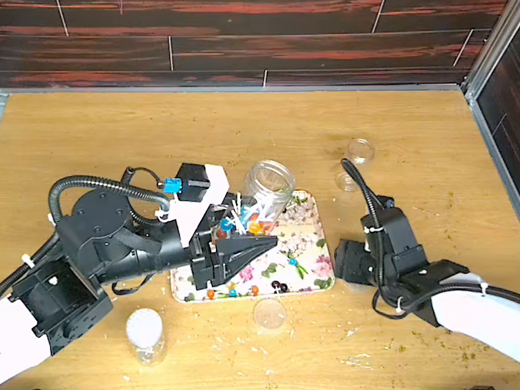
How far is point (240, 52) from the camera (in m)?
1.163
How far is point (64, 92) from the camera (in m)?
1.229
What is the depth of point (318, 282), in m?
0.912
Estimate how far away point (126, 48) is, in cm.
114.9
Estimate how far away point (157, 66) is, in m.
1.192
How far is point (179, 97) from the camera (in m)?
1.197
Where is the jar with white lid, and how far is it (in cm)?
(144, 326), 76.2 cm
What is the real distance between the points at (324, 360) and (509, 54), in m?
0.776
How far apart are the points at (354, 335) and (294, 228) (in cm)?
21.6
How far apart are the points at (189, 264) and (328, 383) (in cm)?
42.1
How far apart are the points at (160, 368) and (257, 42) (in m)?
0.692
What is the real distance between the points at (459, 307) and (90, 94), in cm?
89.3
